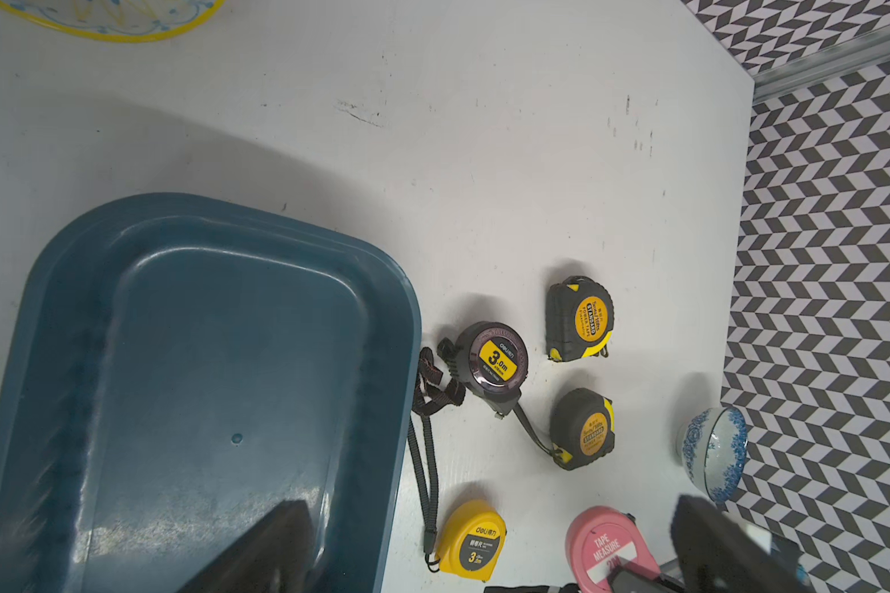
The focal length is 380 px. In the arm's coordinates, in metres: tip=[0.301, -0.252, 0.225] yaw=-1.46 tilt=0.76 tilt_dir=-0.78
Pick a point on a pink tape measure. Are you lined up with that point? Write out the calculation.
Pink tape measure: at (606, 544)
Spot straight below the gripper: (286, 360)
Offset right in the picture ≈ 0.200 m
Offset up in the picture ≈ -0.138 m
Picture right, in the arm's axes = (cos(yaw), sin(yaw)) = (cos(-1.46), sin(-1.46)) = (0.111, -0.994)
Picture up, in the arm's axes = (-sin(yaw), cos(yaw)) = (0.994, 0.111)
Move = offset right × picture right + offset up × picture up = 0.200 × (0.111, -0.994) + (-0.138) × (0.994, 0.111) = (-0.115, -0.214) m
Goal = tip + move = (0.301, -0.252) + (-0.115, -0.214) = (0.186, -0.466) m
Length of the move = √((-0.115)² + (-0.214)²) = 0.243 m
Lined up (within 0.02 m)? 0.243 ≥ 0.02, so no
